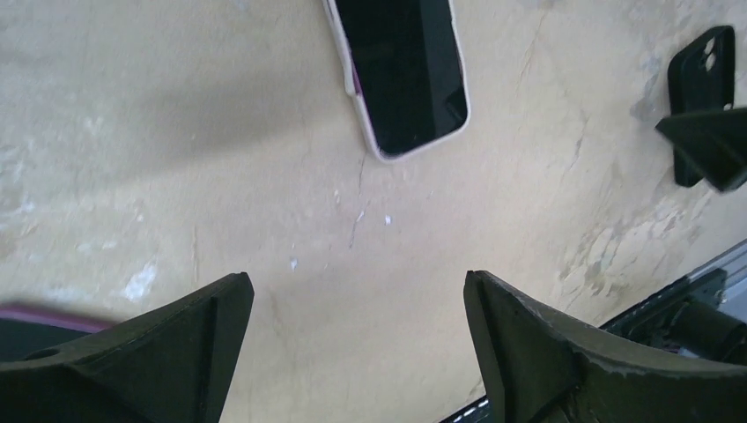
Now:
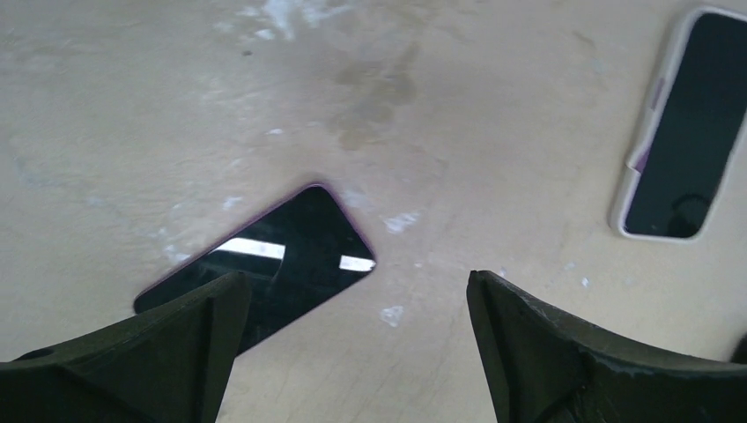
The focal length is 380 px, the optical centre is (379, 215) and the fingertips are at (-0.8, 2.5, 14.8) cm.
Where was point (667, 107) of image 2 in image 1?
[340, 11]
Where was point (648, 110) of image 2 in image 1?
[331, 20]
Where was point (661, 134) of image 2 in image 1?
[356, 42]
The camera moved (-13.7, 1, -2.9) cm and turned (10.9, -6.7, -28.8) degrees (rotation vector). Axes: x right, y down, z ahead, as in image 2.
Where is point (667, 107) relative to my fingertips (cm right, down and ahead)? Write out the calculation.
Same point in image 1: (340, 11)
Lens distortion: small
Corrected for the turn = (340, 11) rotated by (-10.9, 6.7, 28.8) degrees = (463, 109)
Disparity in x = 463 - 667 = -204 px
Pixels from centre = 463 - 379 = 84 px
Depth = (focal length * move right - pixels from centre * move ahead) / disparity = (380 * (-13.7) - 84 * (-2.9)) / (-204) = (-5206 - (-243.6)) / (-204) = -4962.4 / (-204) = 24.3 cm
Right of the camera ≈ 18.7 cm
Down from the camera ≈ -7.0 cm
Offset = (right, down, depth) - fingertips = (18.7, -7.0, 24.3) - (-0.8, 2.5, 14.8) = (19.5, -9.5, 9.5) cm
Between the fingers? no
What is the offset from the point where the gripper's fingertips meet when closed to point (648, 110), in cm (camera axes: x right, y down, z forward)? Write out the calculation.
Same point in image 1: (331, 20)
Lens distortion: small
Corrected for the turn = (331, 20) rotated by (-10.9, 6.7, 28.8) degrees = (452, 112)
Disparity in x = 452 - 648 = -196 px
Pixels from centre = 452 - 379 = 73 px
Depth = (focal length * move right - pixels from centre * move ahead) / disparity = (380 * (-13.7) - 73 * (-2.9)) / (-196) = (-5206 - (-211.7)) / (-196) = -4994.3 / (-196) = 25.5 cm
Right of the camera ≈ 18.4 cm
Down from the camera ≈ -7.1 cm
Offset = (right, down, depth) - fingertips = (18.4, -7.1, 25.5) - (-0.8, 2.5, 14.8) = (19.2, -9.6, 10.7) cm
Between the fingers? no
